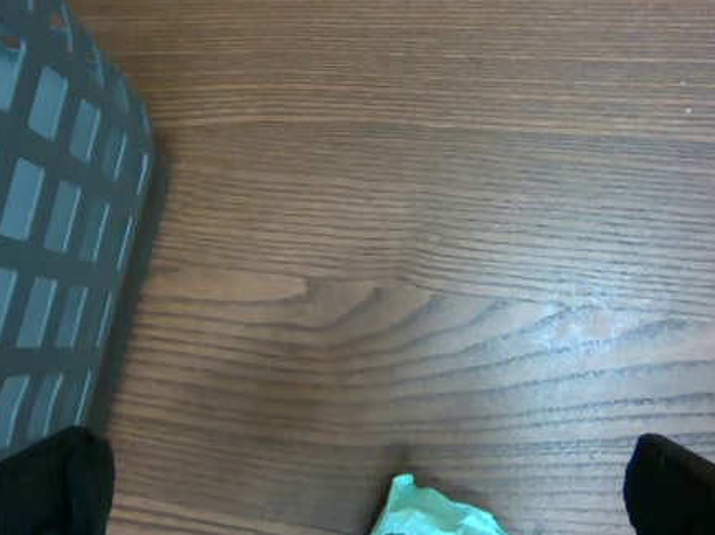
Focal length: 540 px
### tool tip to the green packet near column 431, row 530, distance please
Measure in centimeters. Leave out the unit.
16

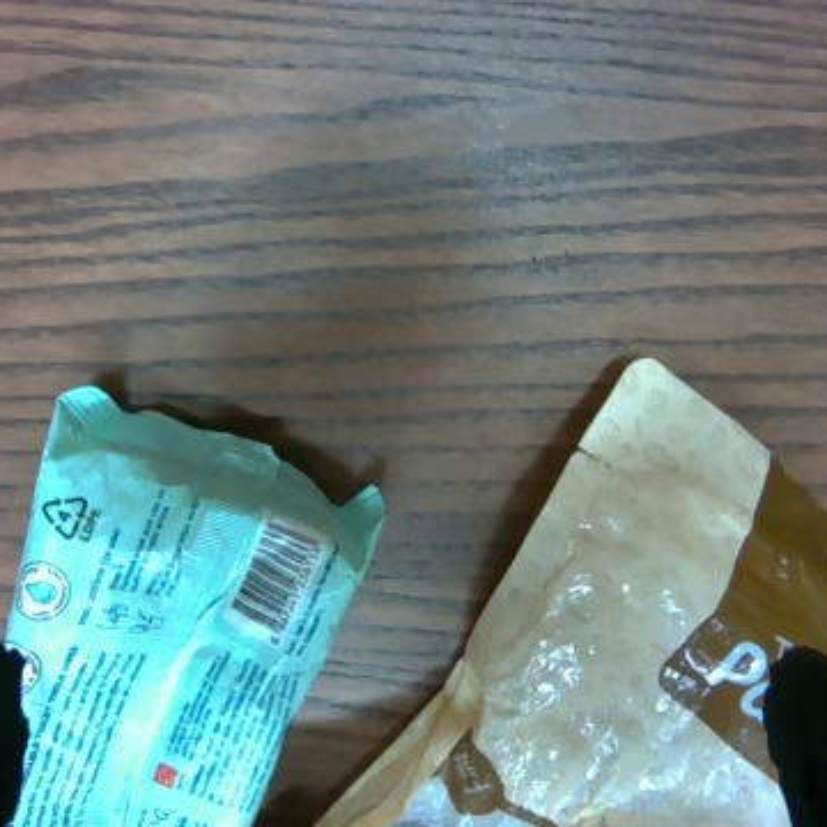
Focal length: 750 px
### tool tip to the green packet near column 196, row 554, distance please
Measure in centimeters. Leave out the unit.
9

